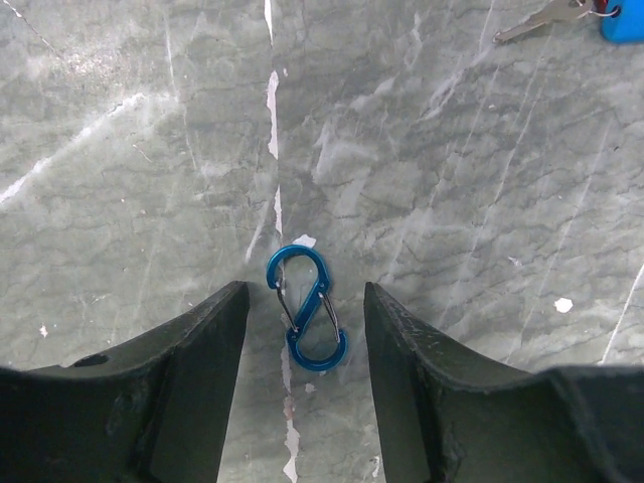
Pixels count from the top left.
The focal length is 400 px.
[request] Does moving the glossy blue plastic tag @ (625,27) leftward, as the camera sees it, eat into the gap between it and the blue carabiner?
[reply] yes
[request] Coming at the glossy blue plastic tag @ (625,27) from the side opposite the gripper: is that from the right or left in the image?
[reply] right
